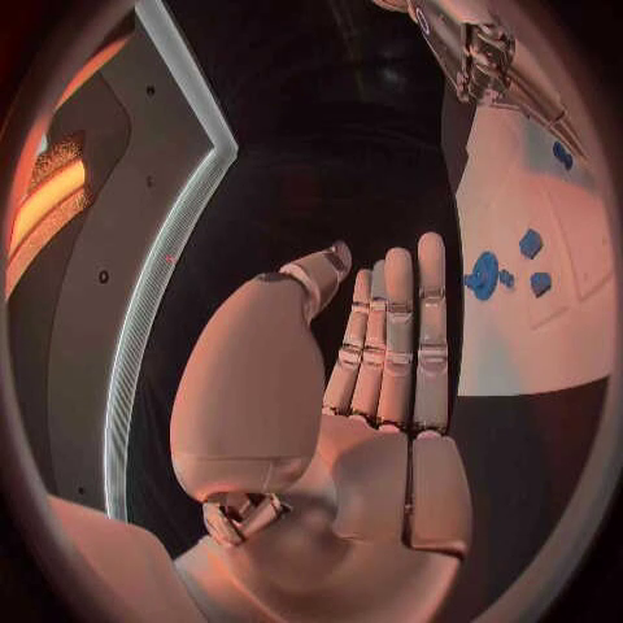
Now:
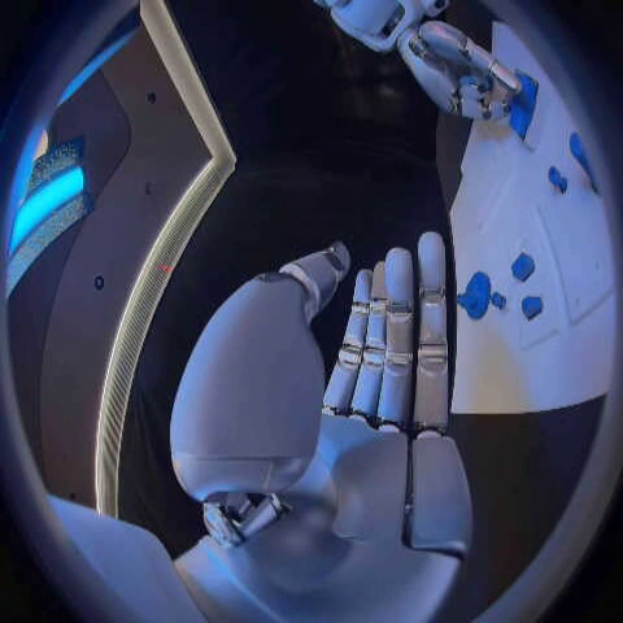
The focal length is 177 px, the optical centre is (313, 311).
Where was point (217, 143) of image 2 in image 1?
[218, 132]
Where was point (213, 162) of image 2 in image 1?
[214, 152]
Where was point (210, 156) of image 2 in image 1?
[212, 145]
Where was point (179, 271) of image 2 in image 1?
[183, 262]
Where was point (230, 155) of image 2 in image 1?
[231, 143]
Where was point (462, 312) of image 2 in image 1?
[469, 293]
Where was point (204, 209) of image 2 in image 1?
[206, 199]
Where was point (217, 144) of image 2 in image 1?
[218, 133]
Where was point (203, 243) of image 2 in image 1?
[206, 232]
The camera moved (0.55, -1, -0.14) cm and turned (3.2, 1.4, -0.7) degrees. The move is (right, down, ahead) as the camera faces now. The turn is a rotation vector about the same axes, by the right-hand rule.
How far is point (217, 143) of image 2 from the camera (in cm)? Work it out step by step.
Match in image 1: (218, 132)
Lens distortion: too large to triangulate
Depth ~ 141.2 cm
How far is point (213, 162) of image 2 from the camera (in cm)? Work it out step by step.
Match in image 1: (214, 152)
Lens distortion: too large to triangulate
Depth ~ 141.5 cm
